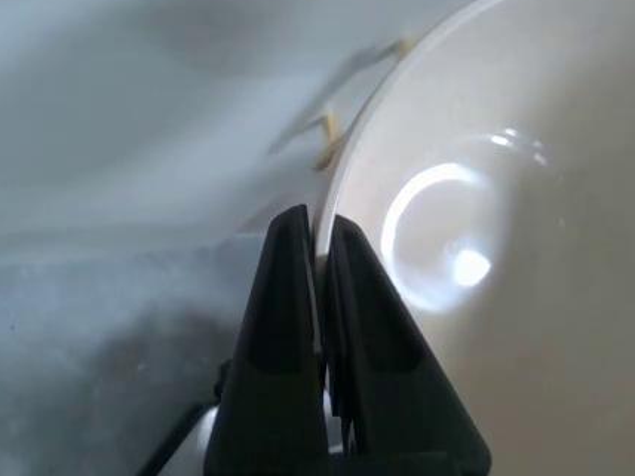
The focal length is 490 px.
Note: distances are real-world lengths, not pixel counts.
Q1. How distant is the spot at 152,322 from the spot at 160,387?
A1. The real-world distance between the spot at 160,387 and the spot at 152,322 is approximately 10.7 cm.

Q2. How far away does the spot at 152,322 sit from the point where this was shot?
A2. The estimated depth of the spot at 152,322 from the camera is 75.8 cm.

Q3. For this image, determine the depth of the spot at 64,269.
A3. The distance between the lens and the spot at 64,269 is 70.4 cm.

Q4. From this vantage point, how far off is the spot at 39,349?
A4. The distance between the lens and the spot at 39,349 is 68.1 cm.

